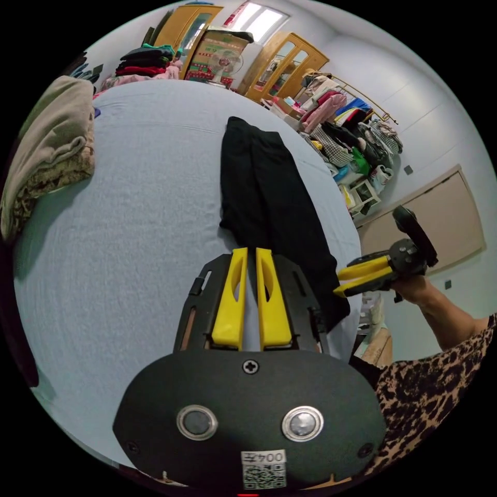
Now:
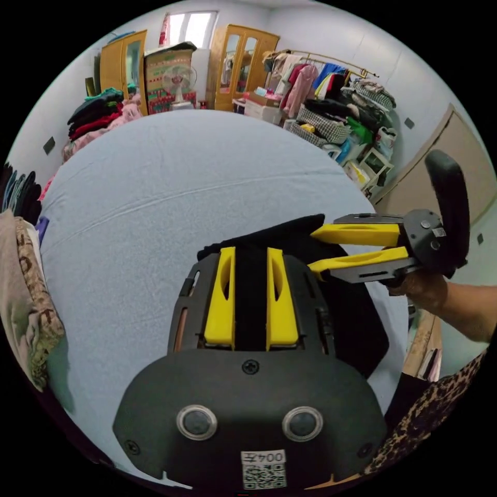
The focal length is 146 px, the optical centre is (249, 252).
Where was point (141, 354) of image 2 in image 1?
[168, 198]
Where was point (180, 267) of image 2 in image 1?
[217, 166]
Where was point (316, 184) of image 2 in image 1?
[306, 170]
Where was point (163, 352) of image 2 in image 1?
[188, 201]
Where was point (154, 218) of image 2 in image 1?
[205, 140]
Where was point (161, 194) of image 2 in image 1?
[211, 131]
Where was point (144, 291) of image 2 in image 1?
[189, 167]
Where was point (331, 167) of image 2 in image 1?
[321, 168]
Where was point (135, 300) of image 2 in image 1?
[180, 169]
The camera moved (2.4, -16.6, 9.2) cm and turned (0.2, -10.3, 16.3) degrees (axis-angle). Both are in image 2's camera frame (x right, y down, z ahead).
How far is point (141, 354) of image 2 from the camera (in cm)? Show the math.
In image 1: (168, 198)
Lens distortion: too large to triangulate
Depth by eye ≈ 11.6 cm
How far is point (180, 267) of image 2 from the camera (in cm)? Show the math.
In image 1: (217, 166)
Lens distortion: too large to triangulate
Depth by eye ≈ 16.7 cm
